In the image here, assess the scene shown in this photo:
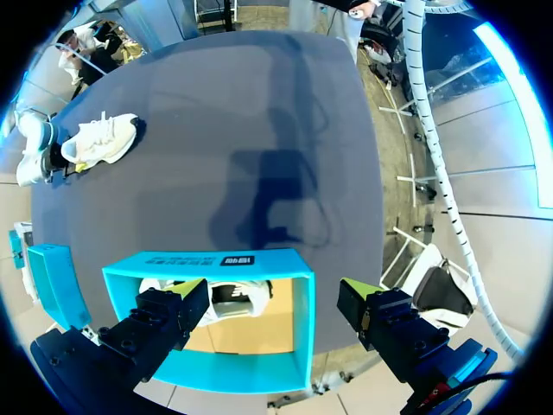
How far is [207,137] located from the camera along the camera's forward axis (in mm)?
356

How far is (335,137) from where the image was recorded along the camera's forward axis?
1.247 ft

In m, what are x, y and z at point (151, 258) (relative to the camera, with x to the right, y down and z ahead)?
(-0.248, 0.093, 0.298)

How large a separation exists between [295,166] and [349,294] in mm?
319

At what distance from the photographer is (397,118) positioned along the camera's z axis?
122.2cm

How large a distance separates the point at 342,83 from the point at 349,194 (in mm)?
306

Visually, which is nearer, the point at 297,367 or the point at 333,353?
the point at 297,367

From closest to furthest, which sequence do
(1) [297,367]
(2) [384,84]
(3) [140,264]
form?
(3) [140,264] → (1) [297,367] → (2) [384,84]

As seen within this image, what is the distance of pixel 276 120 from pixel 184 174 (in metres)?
0.231

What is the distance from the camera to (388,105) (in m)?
1.209

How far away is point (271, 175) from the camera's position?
0.370m

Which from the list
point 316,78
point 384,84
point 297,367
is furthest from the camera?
point 384,84

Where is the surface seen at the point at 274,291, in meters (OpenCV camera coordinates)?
(-0.002, 0.175, 0.374)

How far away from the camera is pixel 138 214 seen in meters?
0.345

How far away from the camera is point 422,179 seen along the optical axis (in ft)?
3.730

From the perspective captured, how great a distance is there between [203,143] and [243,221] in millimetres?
190

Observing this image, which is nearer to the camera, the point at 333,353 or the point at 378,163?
the point at 378,163

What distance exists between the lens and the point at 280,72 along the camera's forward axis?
0.364m

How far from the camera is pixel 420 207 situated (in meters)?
1.272

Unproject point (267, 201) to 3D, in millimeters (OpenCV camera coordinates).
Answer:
(-16, -22, 371)

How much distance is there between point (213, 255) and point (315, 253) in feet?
0.697

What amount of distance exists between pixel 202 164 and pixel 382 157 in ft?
4.437

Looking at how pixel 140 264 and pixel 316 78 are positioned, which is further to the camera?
pixel 316 78
